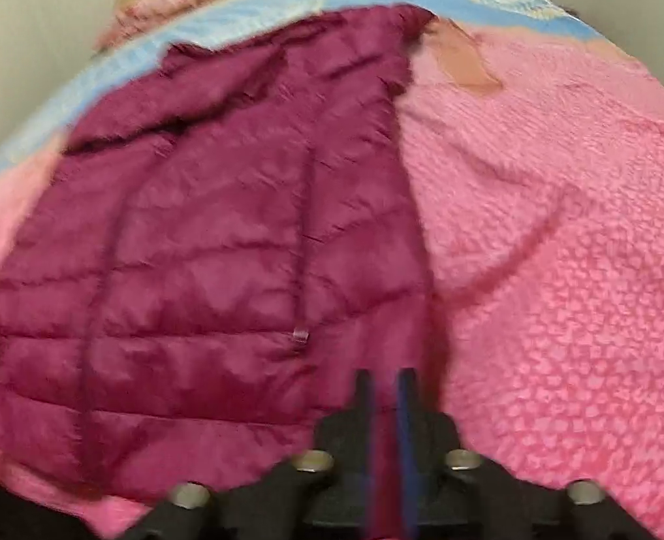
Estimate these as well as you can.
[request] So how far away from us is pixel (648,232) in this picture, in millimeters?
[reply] 138
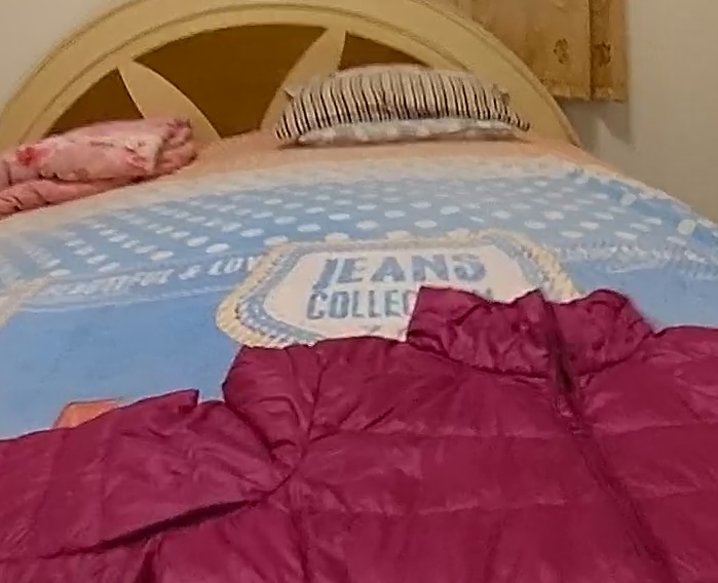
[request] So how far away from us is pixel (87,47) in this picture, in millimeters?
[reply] 1667
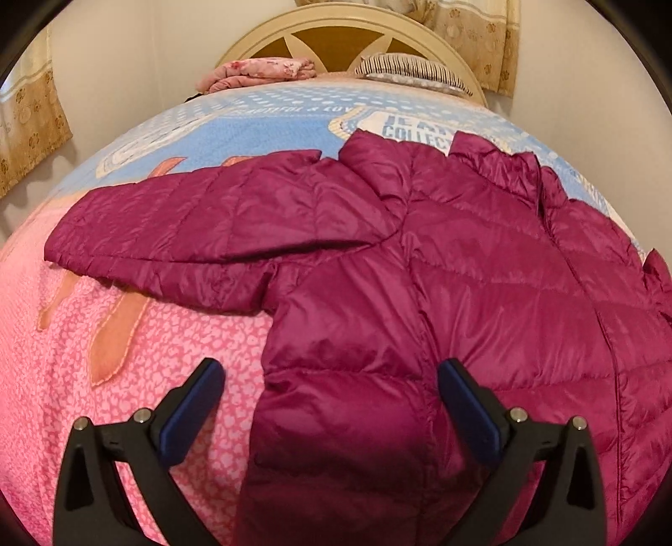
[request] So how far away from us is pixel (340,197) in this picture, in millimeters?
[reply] 141
